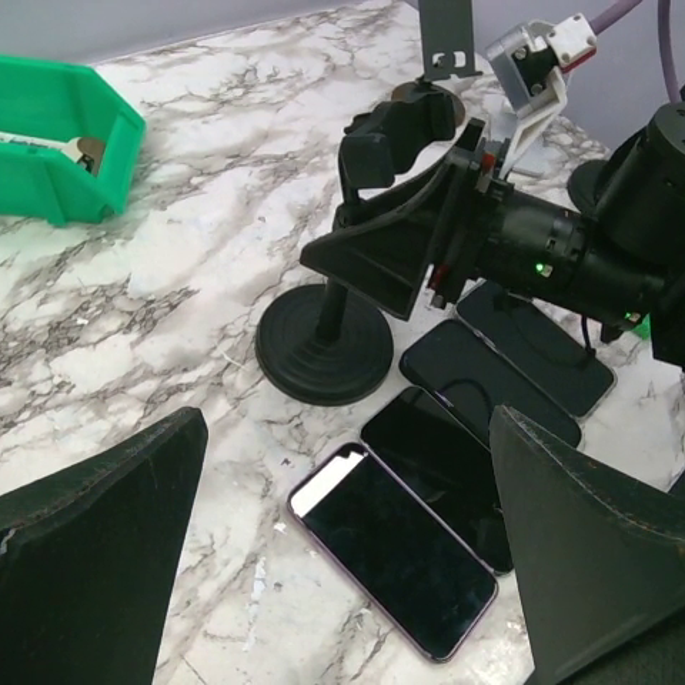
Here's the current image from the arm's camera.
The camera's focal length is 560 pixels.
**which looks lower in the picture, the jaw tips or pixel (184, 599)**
pixel (184, 599)

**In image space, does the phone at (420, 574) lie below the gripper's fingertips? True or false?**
true

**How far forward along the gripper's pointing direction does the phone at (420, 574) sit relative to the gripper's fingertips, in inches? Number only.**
1.6

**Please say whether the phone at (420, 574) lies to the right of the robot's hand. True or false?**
true

